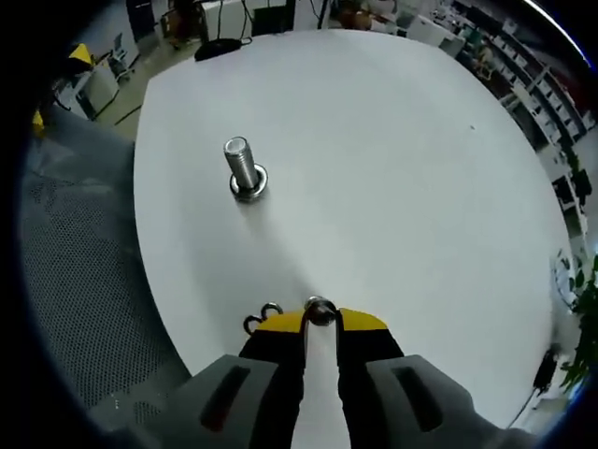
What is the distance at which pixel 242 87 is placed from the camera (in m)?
0.240

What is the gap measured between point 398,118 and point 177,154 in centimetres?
31.3

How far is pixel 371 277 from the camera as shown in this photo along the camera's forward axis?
17.3 centimetres

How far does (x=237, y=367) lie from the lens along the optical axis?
0.053 m

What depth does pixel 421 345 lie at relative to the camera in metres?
0.155

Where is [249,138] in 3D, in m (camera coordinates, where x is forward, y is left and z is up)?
(0.207, 0.074, 0.099)

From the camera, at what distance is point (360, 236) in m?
0.185

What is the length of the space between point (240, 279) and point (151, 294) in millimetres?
105

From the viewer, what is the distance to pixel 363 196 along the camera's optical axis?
198 mm

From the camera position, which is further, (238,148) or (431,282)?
(431,282)

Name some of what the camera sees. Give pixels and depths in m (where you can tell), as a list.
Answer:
- white table (392, 178): 0.211 m
- grey mesh chair (84, 271)
- short threaded steel stud (242, 168): 0.141 m
- small metal washer (320, 311): 0.116 m

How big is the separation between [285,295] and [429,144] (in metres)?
0.278

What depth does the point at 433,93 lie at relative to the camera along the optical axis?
30.9 centimetres

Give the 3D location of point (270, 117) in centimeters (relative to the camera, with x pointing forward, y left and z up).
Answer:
(22.1, 5.5, 13.5)

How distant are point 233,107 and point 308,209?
0.610ft

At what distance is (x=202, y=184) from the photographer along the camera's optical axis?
0.183 metres

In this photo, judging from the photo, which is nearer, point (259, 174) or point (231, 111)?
point (259, 174)
